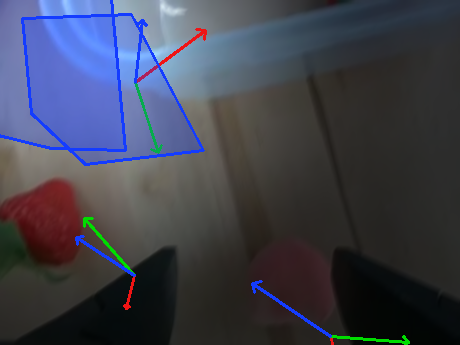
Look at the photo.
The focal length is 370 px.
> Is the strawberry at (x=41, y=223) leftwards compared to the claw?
Yes.
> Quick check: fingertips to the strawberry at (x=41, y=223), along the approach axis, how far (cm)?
Roughly 2.6cm ahead of the tips.
